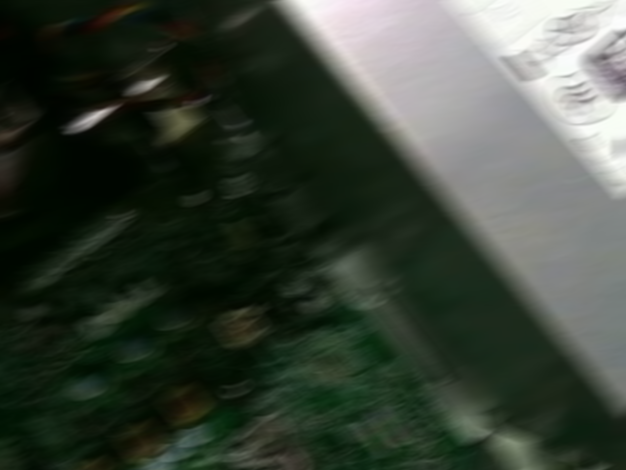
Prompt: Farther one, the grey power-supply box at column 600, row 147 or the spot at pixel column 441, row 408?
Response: the spot at pixel column 441, row 408

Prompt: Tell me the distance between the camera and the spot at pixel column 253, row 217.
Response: 0.234 m

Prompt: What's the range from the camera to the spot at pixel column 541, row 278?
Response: 0.082 m

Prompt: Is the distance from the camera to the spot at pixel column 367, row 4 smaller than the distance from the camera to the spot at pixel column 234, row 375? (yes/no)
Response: yes

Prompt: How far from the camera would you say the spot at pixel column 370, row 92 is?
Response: 0.089 m

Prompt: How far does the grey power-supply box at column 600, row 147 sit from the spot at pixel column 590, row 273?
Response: 0.018 m

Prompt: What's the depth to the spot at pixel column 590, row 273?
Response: 0.082 m

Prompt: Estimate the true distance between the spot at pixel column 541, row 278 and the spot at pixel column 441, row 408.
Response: 0.149 m

